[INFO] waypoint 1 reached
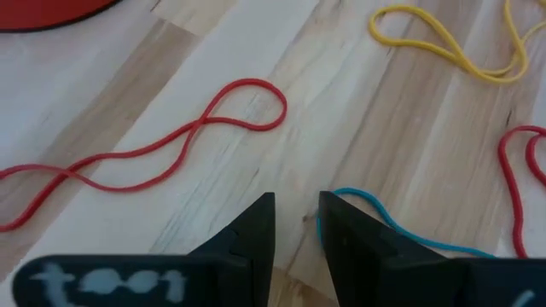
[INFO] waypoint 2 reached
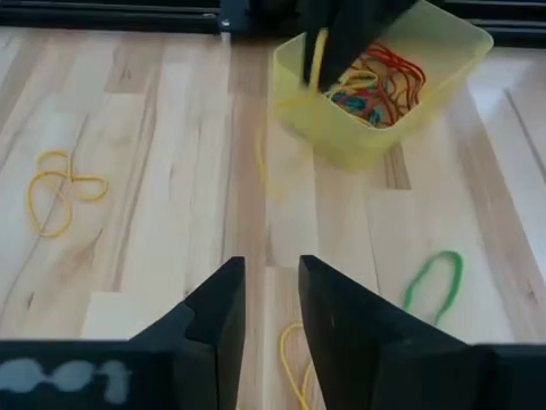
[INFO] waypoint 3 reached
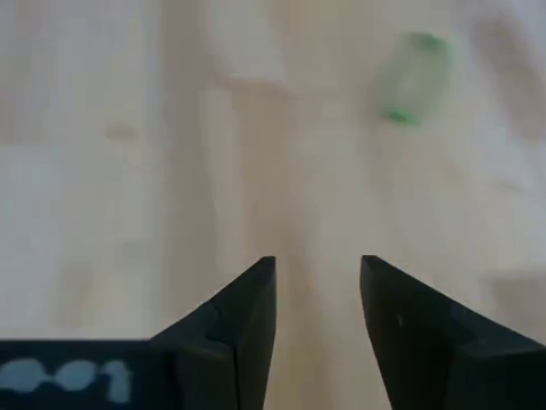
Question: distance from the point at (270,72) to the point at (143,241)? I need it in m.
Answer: ~0.137 m.

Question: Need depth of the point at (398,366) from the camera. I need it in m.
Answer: ~0.079 m.

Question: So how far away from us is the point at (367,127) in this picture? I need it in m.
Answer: ~0.227 m.

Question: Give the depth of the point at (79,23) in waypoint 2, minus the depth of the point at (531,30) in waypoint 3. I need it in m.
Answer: 0.172 m.

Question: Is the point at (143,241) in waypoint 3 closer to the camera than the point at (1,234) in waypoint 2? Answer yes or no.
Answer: Yes.

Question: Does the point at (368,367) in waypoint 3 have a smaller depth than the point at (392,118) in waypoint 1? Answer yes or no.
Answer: No.

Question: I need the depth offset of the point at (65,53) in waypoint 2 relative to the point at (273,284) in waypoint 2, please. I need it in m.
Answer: ~0.121 m.

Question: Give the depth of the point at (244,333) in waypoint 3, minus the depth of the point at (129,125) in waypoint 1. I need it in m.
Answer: -0.074 m.

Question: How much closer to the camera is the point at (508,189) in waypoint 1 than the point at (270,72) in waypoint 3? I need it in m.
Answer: 0.117 m.

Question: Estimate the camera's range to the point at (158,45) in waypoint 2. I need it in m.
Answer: ~0.424 m.

